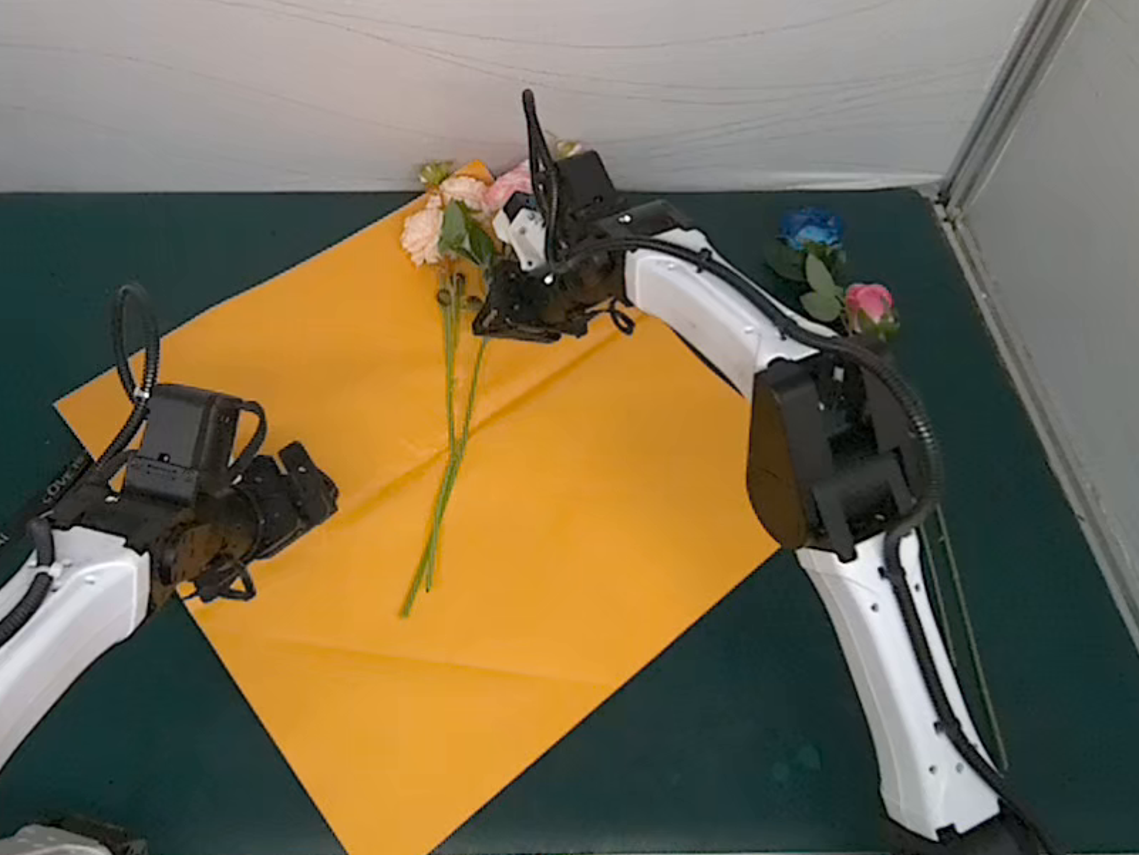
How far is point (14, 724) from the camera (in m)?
0.494
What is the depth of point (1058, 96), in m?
1.111
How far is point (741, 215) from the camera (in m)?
1.237
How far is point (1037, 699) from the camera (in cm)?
86.6
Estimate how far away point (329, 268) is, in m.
1.173
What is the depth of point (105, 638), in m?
0.580
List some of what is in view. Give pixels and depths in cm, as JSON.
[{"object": "orange wrapping paper sheet", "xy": [512, 519], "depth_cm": 103.3}, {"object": "dark pink fake flower stem", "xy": [872, 307], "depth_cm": 108.7}, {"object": "blue fake flower stem", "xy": [809, 253], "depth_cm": 114.7}]
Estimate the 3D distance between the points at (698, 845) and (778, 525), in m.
0.294
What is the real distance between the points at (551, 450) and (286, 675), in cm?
35.2
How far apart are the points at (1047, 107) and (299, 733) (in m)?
0.995
